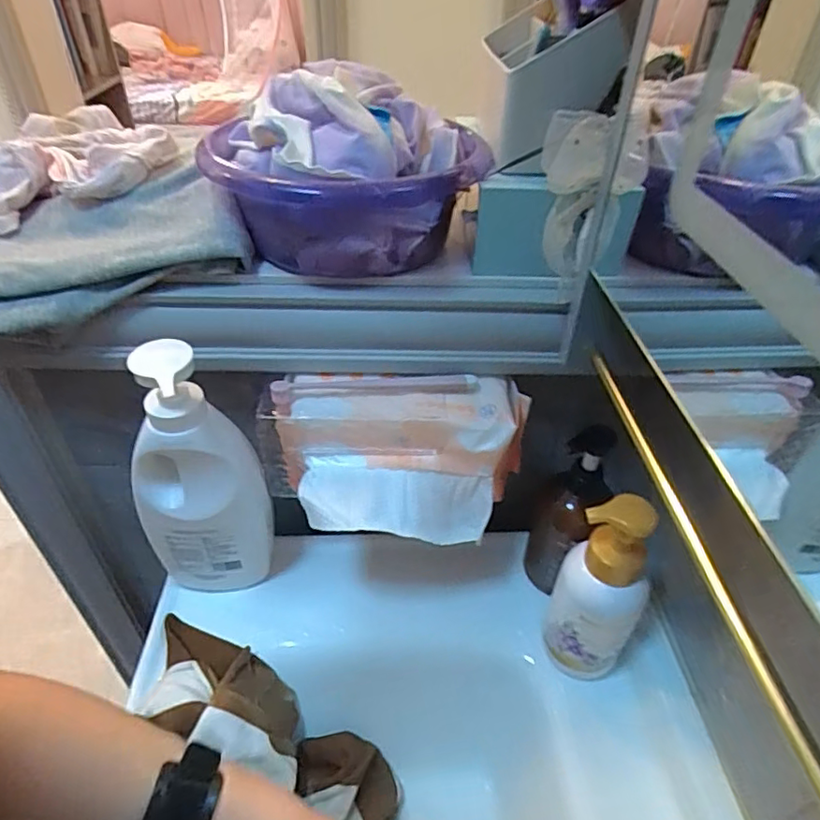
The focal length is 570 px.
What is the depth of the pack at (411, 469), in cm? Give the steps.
Endpoints: (257, 418), (527, 418)
Actual span ≈ 25.0 cm
Span in the image = 527 − 257 = 270 px
Depth = focal length × actual span / span in the image = 570 × 25.0 / 270 = 52.8 cm
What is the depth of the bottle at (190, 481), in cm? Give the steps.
Endpoints: (157, 339), (230, 590)
Actual span ≈ 24.1 cm
Span in the image = √((230 − 157)² + (590 − 339)²) = 261 px
Depth = focal length × actual span / span in the image = 570 × 24.1 / 261 = 52.6 cm
